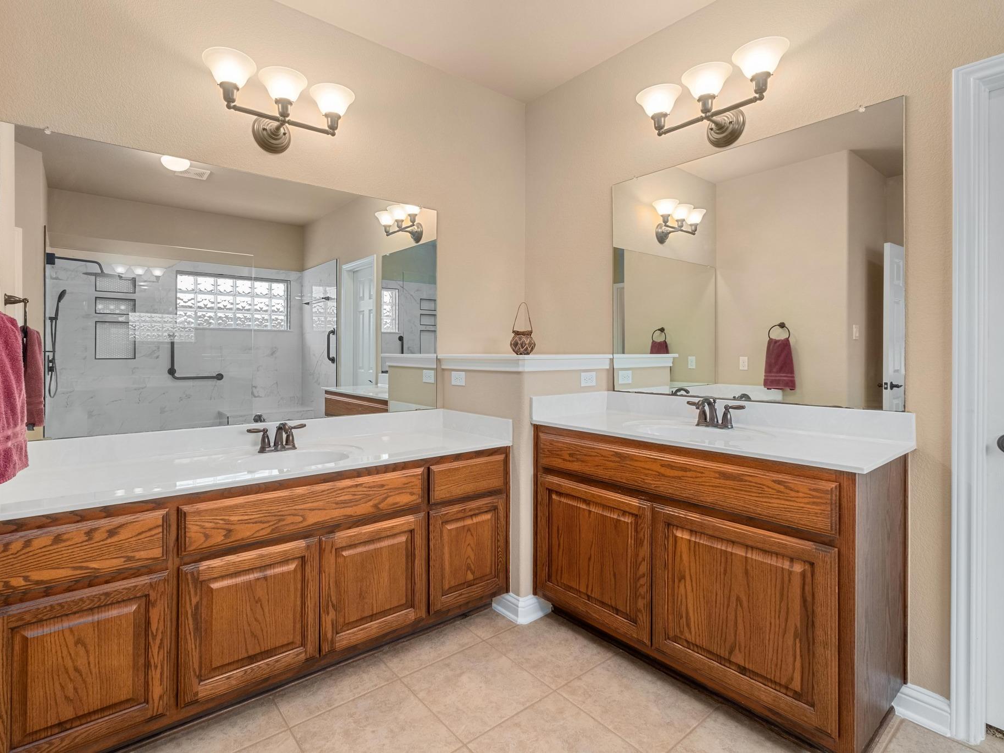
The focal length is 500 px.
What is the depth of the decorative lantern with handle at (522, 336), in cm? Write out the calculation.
Opposite edges: (521, 302), (529, 355)
Actual size ≈ 29.1 cm
Apparent size = √((529 - 521)² + (355 - 302)²) = 54 px
Depth = focal length × actual size / apparent size = 500 × 29.1 / 54 = 269.4 cm
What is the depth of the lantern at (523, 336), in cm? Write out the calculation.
Opposite edges: (521, 303), (529, 355)
Actual size ≈ 29.0 cm
Apparent size = √((529 - 521)² + (355 - 303)²) = 53 px
Depth = focal length × actual size / apparent size = 500 × 29.0 / 53 = 273.6 cm
